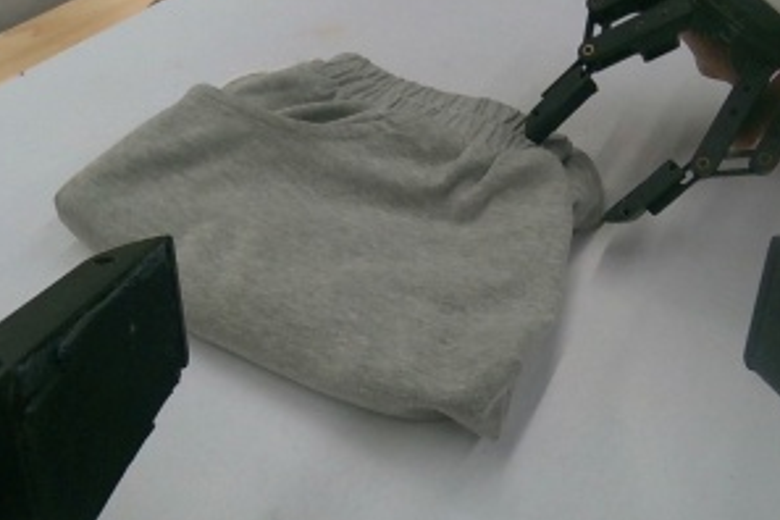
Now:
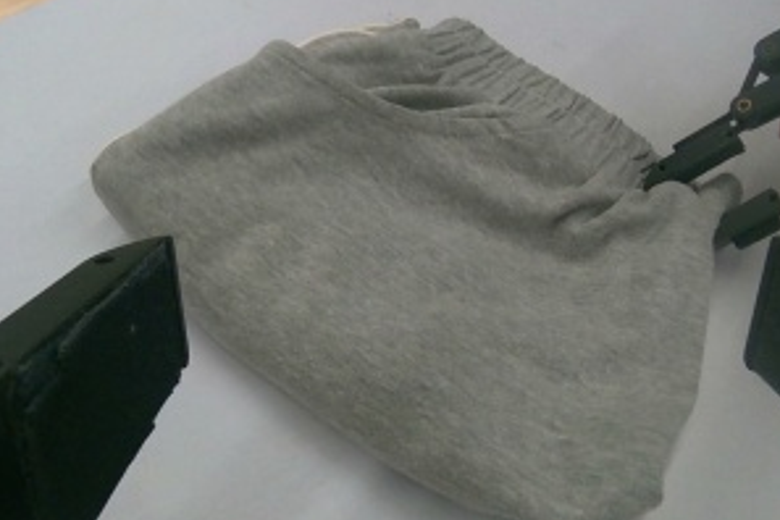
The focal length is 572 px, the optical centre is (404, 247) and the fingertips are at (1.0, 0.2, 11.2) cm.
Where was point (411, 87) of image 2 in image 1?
[311, 105]
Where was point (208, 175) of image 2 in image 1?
[152, 192]
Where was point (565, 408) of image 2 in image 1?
[455, 330]
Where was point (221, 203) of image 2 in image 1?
[166, 212]
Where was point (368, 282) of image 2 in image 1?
[291, 255]
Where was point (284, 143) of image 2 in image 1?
[213, 162]
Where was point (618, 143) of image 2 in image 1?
[487, 116]
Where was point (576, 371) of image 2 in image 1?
[463, 305]
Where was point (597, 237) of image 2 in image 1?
[479, 201]
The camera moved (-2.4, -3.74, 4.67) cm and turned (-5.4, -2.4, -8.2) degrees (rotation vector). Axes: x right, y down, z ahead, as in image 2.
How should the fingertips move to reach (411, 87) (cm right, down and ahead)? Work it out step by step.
In image 1: (311, 105)
Lens distortion: small
Without the rotation = (311, 105) rotated by (5.4, 2.4, 8.2) degrees = (359, 37)
Shift in x = 359 − 411 = -52 px
Pixels from centre = 359 − 404 = -45 px
Depth = (focal length × move right − pixels from centre × move ahead) / shift = (572 × (-2.4) − (-45) × 4.67) / (-52) = (-1372.8 − (-210.15)) / (-52) = -1162.65 / (-52) = 22.4 cm
Right of the camera = (x − centre x) × depth / focal length = (411 − 404) × 22.4 / 572 = 0.3 cm
Down from the camera = (y − centre y) × depth / focal length = (87 − 247) × 22.4 / 572 = -6.3 cm
Offset = (right, down, depth) − fingertips = (0.3, -6.3, 22.4) − (1.0, 0.2, 11.2) = (-0.7, -6.5, 11.2) cm
Is that point where the fingertips would close? no
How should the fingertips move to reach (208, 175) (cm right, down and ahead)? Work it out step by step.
In image 1: (152, 192)
Lens distortion: small
Without the rotation = (152, 192) rotated by (5.4, 2.4, 8.2) degrees = (190, 105)
Shift in y = 105 − 175 = -70 px
Pixels from centre = 105 − 247 = -142 px
Depth = (focal length × move down − pixels from centre × move ahead) / shift = (572 × (-3.74) − (-142) × 4.67) / (-70) = (-2139.28 − (-663.14)) / (-70) = -1476.14 / (-70) = 21.1 cm
Right of the camera = (x − centre x) × depth / focal length = (208 − 404) × 21.1 / 572 = -7.2 cm
Down from the camera = (y − centre y) × depth / focal length = (175 − 247) × 21.1 / 572 = -2.7 cm
Offset = (right, down, depth) − fingertips = (-7.2, -2.7, 21.1) − (1.0, 0.2, 11.2) = (-8.2, -2.9, 9.9) cm
Is that point where the fingertips would close? no
